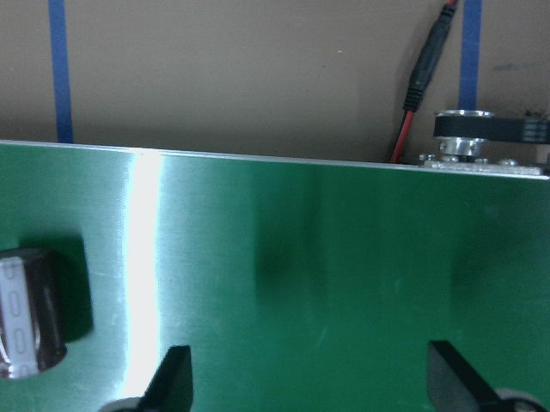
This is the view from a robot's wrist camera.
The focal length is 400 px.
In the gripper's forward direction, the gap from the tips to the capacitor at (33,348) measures 1.6 cm.
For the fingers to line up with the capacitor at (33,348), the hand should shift 12.1 cm left.
